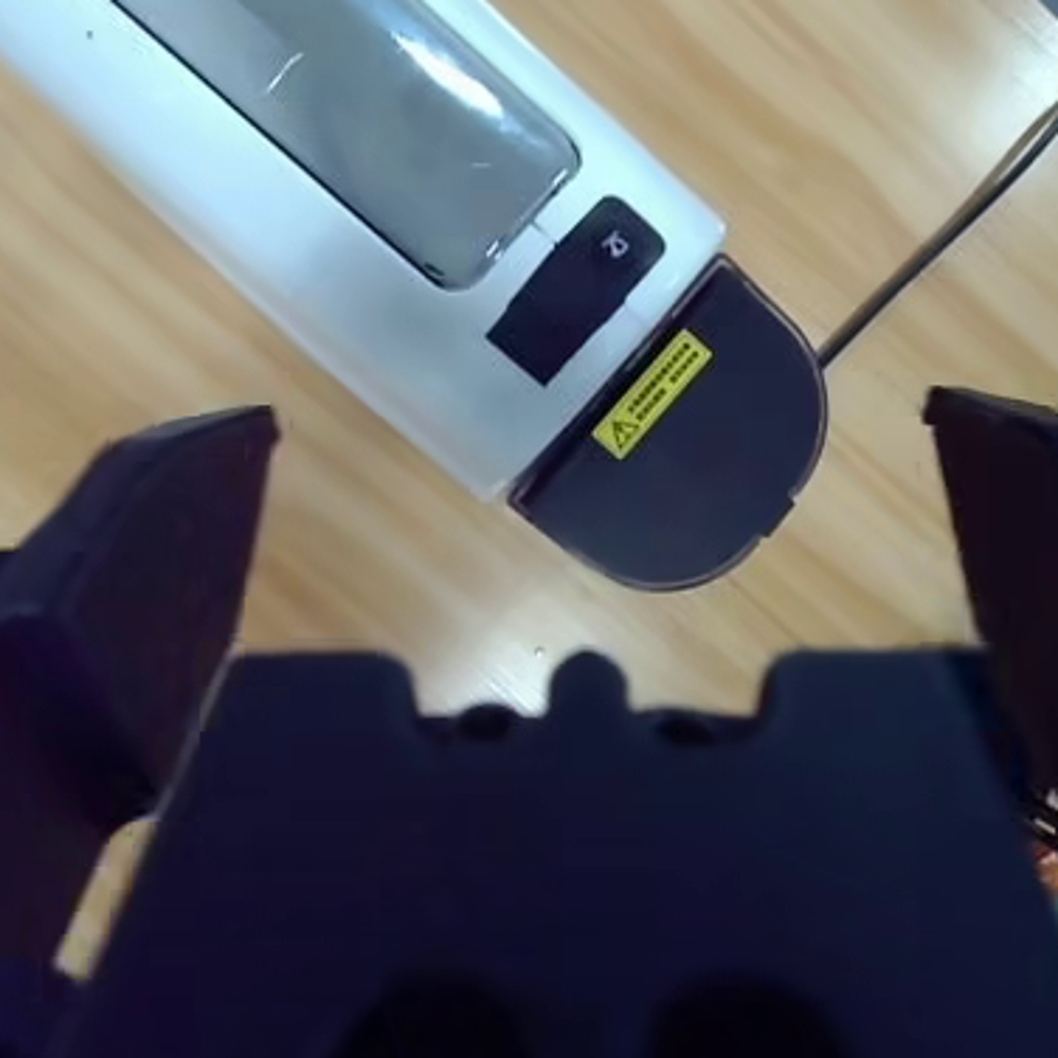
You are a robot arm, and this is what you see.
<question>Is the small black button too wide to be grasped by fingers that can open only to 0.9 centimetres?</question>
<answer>Yes.</answer>
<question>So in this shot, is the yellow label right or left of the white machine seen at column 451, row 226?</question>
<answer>Right.</answer>
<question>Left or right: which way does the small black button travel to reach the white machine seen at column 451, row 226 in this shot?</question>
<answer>Left.</answer>
